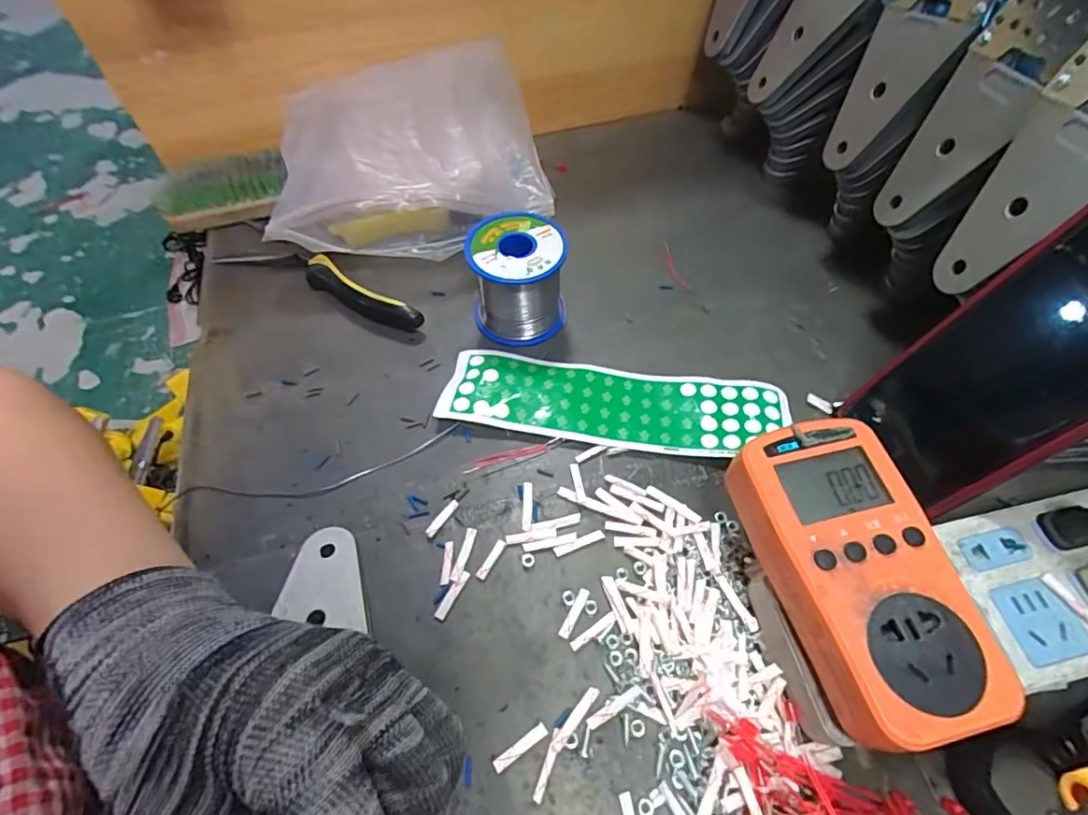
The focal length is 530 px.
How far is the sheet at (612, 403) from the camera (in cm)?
34.7
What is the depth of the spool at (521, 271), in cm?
37.2
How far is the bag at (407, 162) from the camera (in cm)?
42.1
